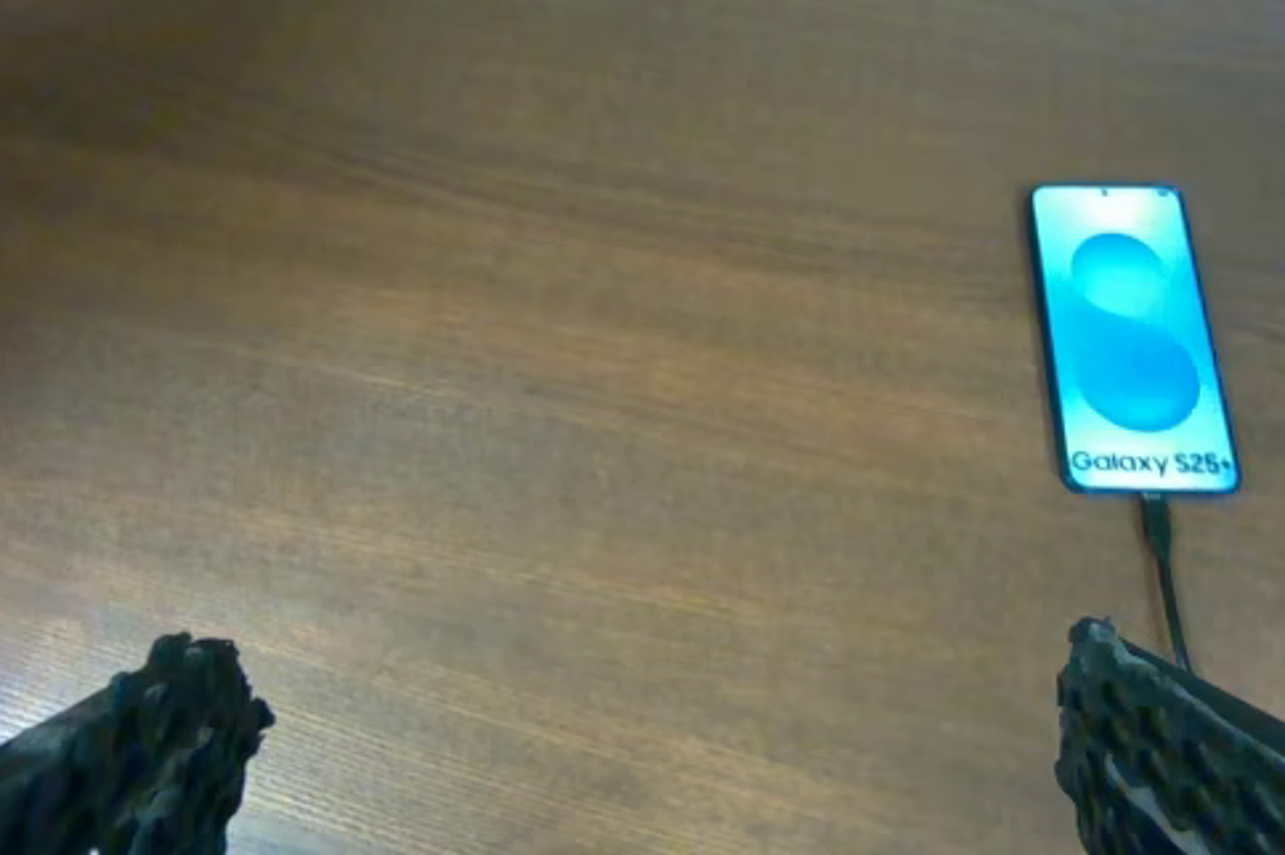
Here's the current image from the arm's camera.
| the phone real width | 7.8 cm. |
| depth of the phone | 38.6 cm. |
